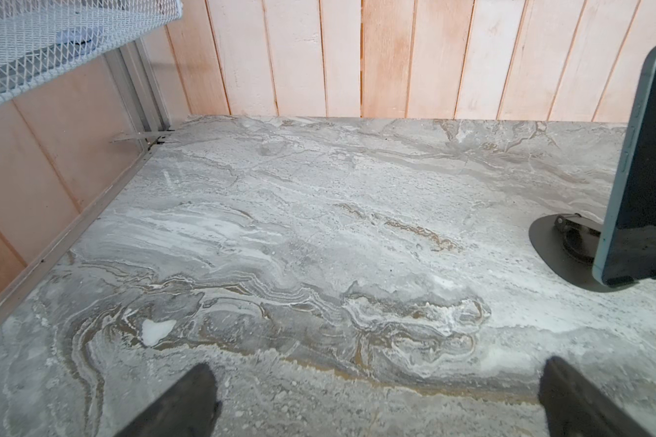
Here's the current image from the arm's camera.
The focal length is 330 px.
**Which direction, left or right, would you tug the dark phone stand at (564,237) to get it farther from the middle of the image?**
Right

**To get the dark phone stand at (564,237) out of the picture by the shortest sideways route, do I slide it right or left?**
Right

